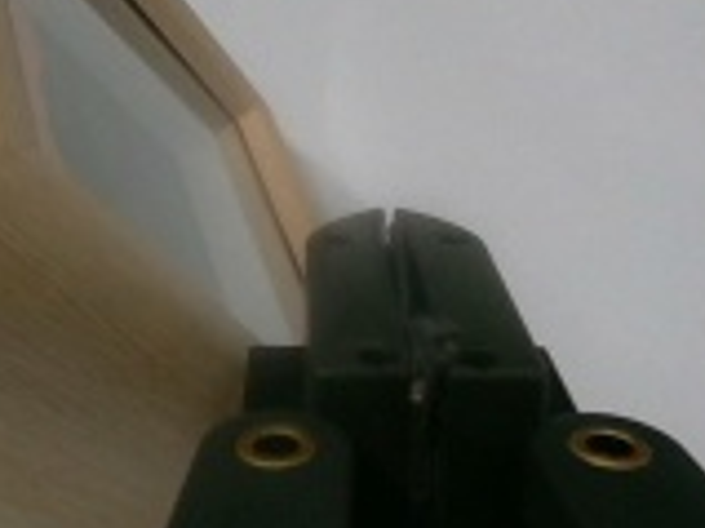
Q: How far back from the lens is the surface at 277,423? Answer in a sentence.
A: Looking through the camera, the surface at 277,423 is about 7.5 cm away.
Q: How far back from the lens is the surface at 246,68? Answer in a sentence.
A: Looking through the camera, the surface at 246,68 is about 25.0 cm away.
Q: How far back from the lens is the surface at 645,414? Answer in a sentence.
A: Looking through the camera, the surface at 645,414 is about 18.2 cm away.
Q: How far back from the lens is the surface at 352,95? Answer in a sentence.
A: Looking through the camera, the surface at 352,95 is about 24.2 cm away.
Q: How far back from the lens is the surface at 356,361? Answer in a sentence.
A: Looking through the camera, the surface at 356,361 is about 8.0 cm away.
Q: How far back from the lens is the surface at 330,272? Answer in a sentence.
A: Looking through the camera, the surface at 330,272 is about 9.6 cm away.
